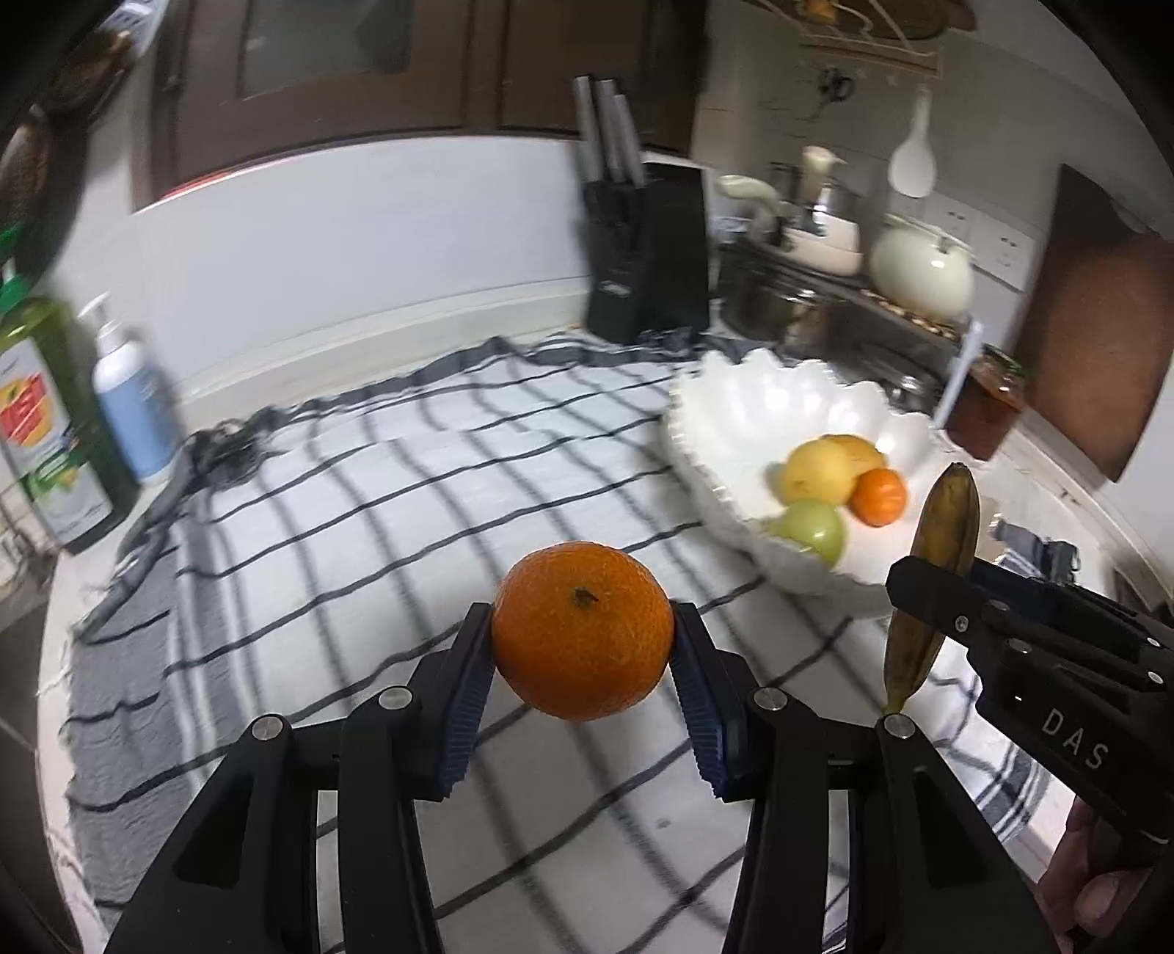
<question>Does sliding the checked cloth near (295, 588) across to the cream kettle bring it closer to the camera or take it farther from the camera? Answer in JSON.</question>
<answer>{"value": "farther"}</answer>
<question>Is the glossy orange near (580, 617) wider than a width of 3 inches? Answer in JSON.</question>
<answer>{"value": false}</answer>
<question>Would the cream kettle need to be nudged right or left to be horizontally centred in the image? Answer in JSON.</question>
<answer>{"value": "left"}</answer>
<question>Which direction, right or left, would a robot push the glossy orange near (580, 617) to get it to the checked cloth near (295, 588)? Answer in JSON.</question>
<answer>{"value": "left"}</answer>
